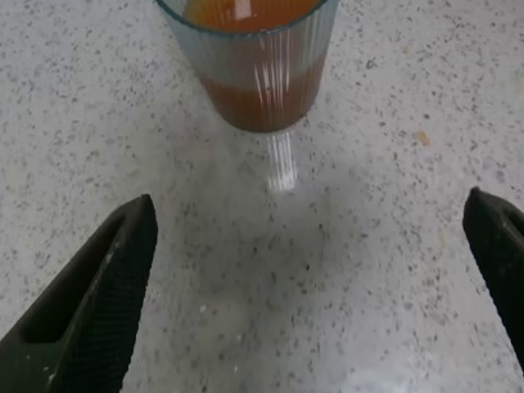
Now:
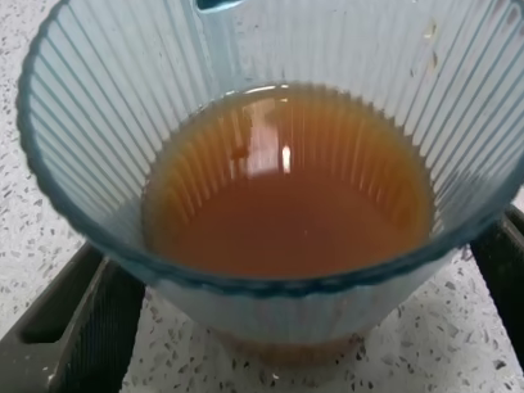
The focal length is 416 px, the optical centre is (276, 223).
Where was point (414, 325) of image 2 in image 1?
[336, 107]
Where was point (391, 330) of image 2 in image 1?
[322, 111]
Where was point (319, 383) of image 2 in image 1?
[282, 140]
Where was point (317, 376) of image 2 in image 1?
[281, 137]
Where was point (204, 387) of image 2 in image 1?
[220, 147]
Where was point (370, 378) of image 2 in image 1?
[310, 135]
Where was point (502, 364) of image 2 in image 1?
[383, 124]
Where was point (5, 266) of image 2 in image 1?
[88, 93]
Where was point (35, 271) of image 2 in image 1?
[107, 94]
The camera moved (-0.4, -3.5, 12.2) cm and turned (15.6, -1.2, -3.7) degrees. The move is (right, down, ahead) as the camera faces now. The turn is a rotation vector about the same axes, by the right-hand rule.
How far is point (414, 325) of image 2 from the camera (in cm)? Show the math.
Same point in image 1: (336, 107)
Lens distortion: small
With the camera's turn undone = (336, 107) rotated by (-15.6, 1.2, 3.7) degrees = (346, 227)
Parallax in y = 227 − 325 = -98 px
Pixels from centre = 227 − 223 = 4 px
Depth = (focal length × move down − pixels from centre × move ahead) / parallax = (416 × (-3.5) − 4 × 12.2) / (-98) = (-1456 − 48.8) / (-98) = -1504.8 / (-98) = 15.4 cm
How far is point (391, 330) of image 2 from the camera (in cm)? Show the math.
Same point in image 1: (322, 111)
Lens distortion: small
With the camera's turn undone = (322, 111) rotated by (-15.6, 1.2, 3.7) degrees = (333, 230)
Parallax in y = 230 − 330 = -100 px
Pixels from centre = 230 − 223 = 7 px
Depth = (focal length × move down − pixels from centre × move ahead) / parallax = (416 × (-3.5) − 7 × 12.2) / (-100) = (-1456 − 85.4) / (-100) = -1541.4 / (-100) = 15.4 cm
